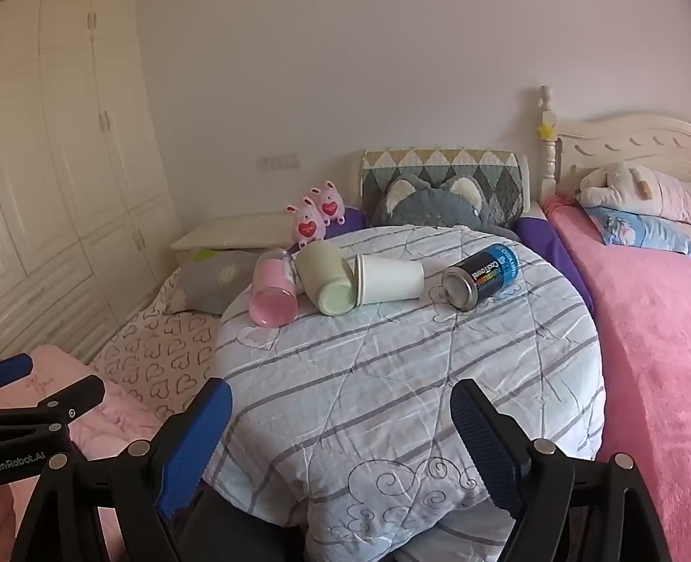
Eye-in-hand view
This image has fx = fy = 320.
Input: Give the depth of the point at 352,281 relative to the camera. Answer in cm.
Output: It's 42.7cm away.
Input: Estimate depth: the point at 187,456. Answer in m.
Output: Maybe 0.071m.
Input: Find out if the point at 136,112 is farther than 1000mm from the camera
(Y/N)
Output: Y
